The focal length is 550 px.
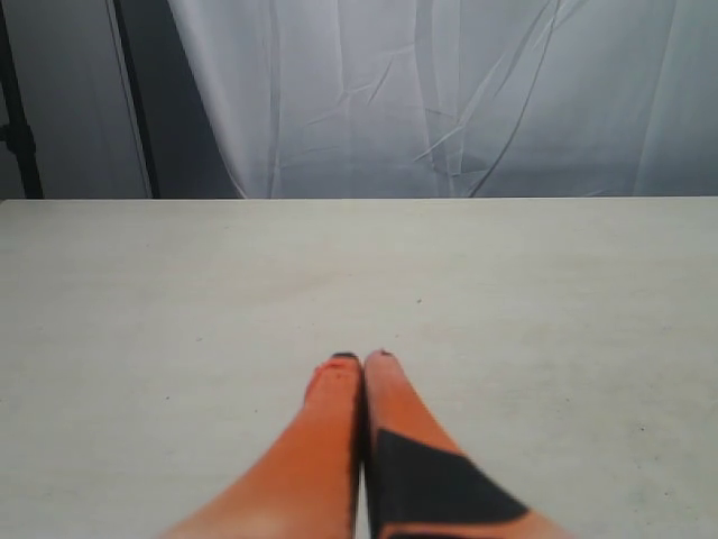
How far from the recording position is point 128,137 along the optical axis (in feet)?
3.537

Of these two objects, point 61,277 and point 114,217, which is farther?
point 114,217

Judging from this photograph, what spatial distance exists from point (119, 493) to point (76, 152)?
0.910m

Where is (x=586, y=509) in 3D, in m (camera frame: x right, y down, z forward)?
(0.130, 0.150, 0.317)

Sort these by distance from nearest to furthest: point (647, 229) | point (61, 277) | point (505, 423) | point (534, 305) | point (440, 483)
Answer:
point (440, 483) → point (505, 423) → point (534, 305) → point (61, 277) → point (647, 229)

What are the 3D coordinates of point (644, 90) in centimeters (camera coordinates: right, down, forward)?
(37.5, -20.1, 72.9)

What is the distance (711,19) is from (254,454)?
72.8cm

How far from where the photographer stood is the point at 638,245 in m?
0.596

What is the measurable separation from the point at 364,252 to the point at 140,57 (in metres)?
0.682

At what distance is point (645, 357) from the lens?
0.432m

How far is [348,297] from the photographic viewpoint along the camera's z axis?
51.1 cm

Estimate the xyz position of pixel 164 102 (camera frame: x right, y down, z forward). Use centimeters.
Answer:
(-36.3, -26.6, 104.5)

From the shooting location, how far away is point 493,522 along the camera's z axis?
6.2 cm

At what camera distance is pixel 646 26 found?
2.270 feet

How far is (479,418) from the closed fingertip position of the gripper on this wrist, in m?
0.285

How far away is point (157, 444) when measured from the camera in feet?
1.181

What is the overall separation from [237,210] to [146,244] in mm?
121

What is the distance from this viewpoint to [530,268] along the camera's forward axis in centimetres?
55.3

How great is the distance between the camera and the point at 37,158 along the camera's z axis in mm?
1070

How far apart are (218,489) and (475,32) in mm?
604

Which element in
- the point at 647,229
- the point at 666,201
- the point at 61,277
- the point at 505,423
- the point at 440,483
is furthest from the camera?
the point at 666,201

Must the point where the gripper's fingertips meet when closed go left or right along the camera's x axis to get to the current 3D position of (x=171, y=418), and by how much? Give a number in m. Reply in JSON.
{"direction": "left", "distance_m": 0.129}

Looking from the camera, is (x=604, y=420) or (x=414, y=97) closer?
(x=604, y=420)

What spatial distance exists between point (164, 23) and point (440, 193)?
1.876 ft

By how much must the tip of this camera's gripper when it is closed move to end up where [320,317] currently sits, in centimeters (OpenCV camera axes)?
(-3.4, 3.2, 36.3)

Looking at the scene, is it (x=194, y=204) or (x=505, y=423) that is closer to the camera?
(x=505, y=423)

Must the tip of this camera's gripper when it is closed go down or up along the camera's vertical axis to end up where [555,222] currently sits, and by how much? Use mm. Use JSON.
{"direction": "up", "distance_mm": 57}
